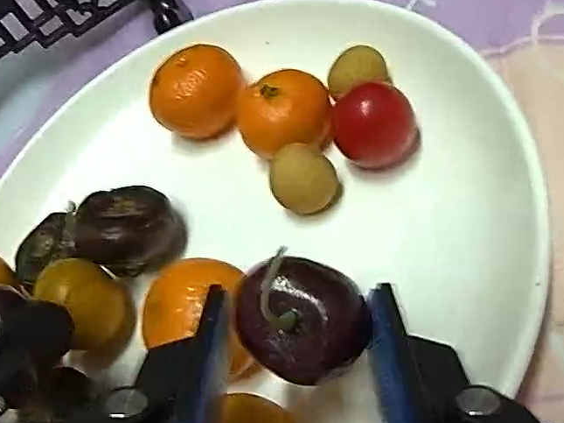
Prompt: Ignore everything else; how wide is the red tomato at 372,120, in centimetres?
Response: Around 3 centimetres, I'd say.

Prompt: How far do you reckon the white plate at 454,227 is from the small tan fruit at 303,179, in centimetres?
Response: Approximately 5 centimetres.

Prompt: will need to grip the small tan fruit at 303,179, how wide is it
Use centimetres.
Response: Maybe 3 centimetres.

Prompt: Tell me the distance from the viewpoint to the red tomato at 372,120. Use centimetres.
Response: I'd say 18 centimetres.

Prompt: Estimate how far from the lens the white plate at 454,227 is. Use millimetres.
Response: The depth is 168 millimetres.

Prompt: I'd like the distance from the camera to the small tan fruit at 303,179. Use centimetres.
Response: Depth: 19 centimetres.

